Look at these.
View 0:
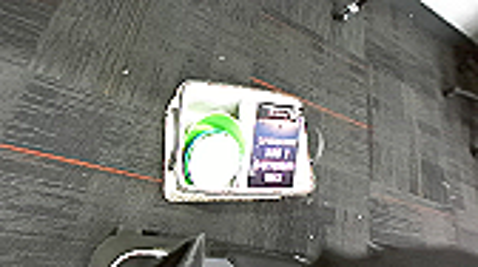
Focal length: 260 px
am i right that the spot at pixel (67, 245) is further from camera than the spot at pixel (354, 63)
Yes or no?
no
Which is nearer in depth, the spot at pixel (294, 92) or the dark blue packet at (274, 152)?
dark blue packet at (274, 152)
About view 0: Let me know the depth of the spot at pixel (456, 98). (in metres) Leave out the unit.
1.6
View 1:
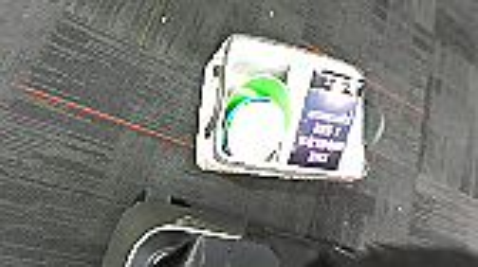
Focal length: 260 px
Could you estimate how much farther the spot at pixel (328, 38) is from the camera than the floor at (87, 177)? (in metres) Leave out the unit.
0.3
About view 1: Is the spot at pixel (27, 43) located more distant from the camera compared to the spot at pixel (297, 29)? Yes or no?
no
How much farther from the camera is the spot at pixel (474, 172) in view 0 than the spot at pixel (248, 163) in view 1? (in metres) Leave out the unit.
1.0
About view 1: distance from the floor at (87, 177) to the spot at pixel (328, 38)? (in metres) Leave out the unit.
0.8
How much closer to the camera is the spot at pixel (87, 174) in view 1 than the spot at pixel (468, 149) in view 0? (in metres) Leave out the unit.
1.0
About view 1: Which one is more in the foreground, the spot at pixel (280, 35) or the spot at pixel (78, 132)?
spot at pixel (78, 132)
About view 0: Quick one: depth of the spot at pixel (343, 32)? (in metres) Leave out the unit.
1.3
